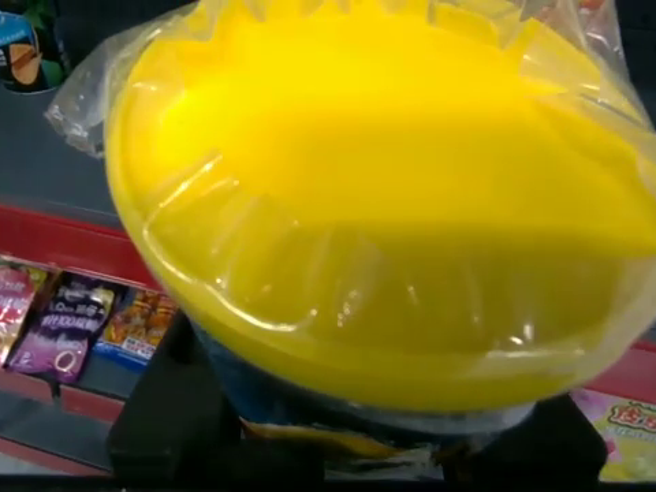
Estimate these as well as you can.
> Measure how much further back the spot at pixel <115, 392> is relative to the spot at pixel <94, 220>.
around 0.340 m
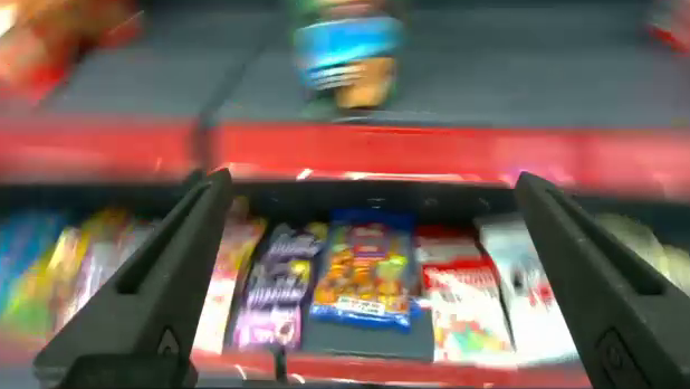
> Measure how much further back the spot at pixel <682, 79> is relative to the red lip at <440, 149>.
around 0.048 m
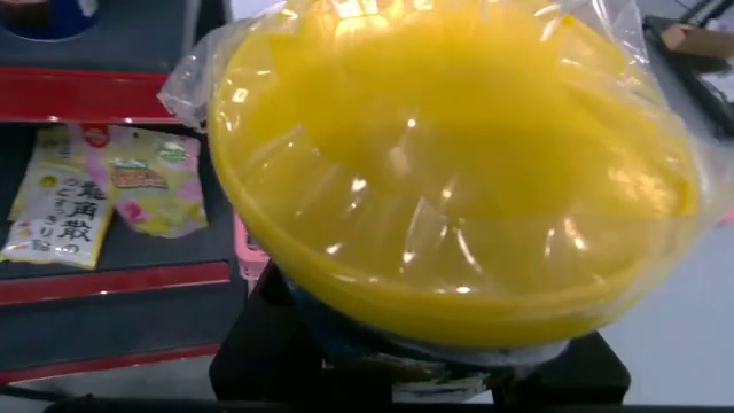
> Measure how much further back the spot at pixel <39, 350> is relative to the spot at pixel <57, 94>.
around 0.596 m
